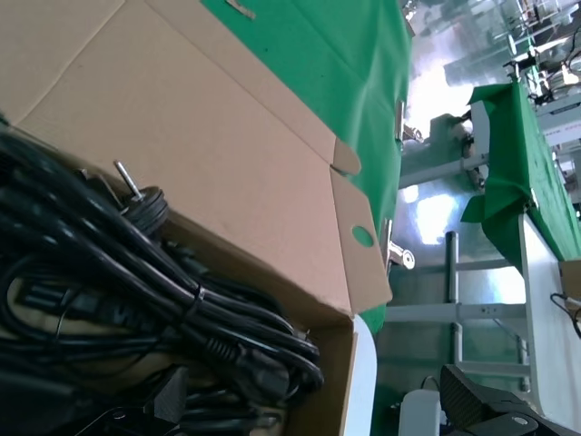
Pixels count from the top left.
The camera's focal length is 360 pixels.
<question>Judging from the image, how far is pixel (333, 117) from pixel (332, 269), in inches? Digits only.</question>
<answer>8.3</answer>
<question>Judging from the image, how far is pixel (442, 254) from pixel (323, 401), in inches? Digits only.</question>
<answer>92.5</answer>
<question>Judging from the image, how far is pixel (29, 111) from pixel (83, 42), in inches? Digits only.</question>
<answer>2.6</answer>
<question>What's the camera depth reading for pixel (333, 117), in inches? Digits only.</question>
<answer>16.4</answer>
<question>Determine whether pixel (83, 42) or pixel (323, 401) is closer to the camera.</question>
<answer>pixel (83, 42)</answer>
